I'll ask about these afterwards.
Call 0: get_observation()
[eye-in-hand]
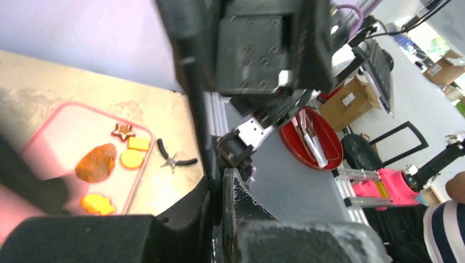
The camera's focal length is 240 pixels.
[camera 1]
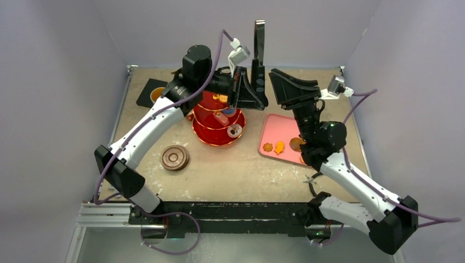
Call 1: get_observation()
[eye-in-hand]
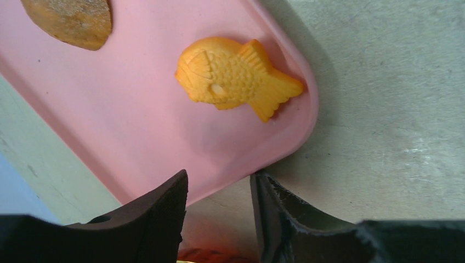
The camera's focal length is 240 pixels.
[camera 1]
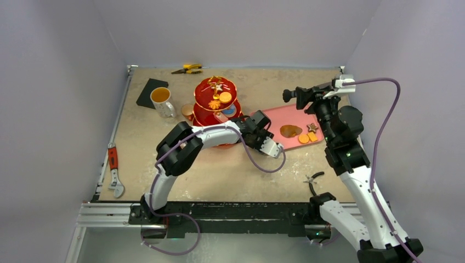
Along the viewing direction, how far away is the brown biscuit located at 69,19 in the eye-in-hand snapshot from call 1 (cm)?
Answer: 13.2 centimetres
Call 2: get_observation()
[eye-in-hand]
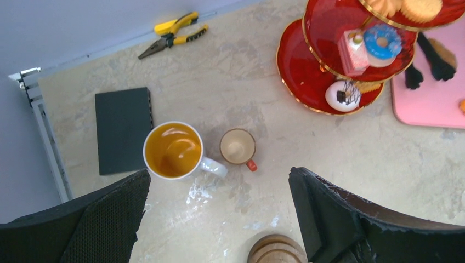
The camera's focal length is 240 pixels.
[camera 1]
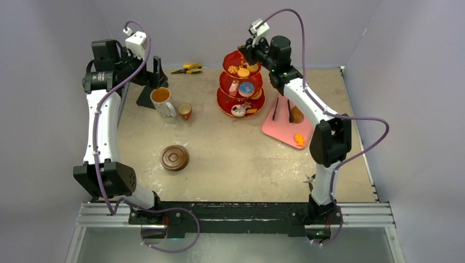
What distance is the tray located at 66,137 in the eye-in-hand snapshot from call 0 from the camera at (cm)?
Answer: 50.2 centimetres
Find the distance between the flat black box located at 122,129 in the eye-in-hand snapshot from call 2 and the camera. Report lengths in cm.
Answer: 44.3 centimetres
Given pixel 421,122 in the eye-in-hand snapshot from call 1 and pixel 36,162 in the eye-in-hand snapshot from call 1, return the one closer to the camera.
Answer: pixel 421,122 in the eye-in-hand snapshot from call 1
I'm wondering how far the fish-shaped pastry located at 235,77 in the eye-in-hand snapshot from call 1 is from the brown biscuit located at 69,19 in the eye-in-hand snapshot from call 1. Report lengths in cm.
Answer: 10.6 centimetres
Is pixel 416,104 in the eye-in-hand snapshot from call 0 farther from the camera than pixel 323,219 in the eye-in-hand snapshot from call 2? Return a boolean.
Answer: true
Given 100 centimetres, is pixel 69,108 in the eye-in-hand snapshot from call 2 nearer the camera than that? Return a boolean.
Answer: true
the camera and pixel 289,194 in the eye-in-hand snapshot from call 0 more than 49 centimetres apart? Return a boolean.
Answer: true
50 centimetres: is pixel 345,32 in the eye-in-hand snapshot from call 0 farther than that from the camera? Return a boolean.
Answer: false
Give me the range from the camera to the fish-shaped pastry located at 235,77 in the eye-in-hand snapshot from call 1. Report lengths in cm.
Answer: 10.6 centimetres
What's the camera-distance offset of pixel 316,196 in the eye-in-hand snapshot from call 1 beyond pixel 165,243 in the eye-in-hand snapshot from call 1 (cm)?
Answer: 3.9 centimetres
